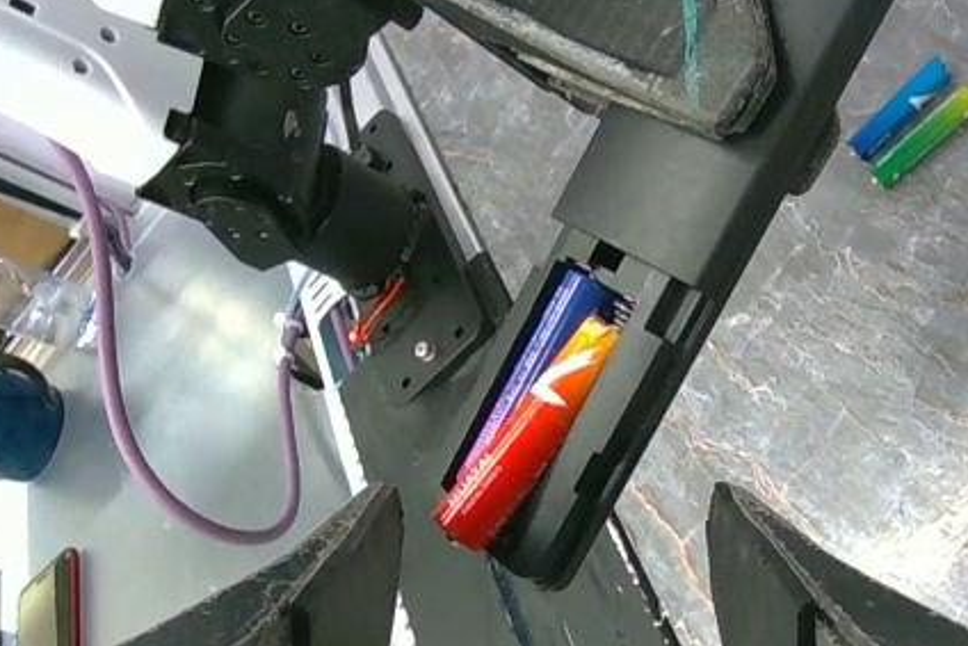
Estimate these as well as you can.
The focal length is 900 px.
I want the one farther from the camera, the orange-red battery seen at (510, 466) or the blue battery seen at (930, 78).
The blue battery.

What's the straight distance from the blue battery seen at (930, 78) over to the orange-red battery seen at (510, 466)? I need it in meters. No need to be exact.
0.26 m.

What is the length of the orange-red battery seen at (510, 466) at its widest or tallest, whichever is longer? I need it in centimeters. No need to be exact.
4 cm.

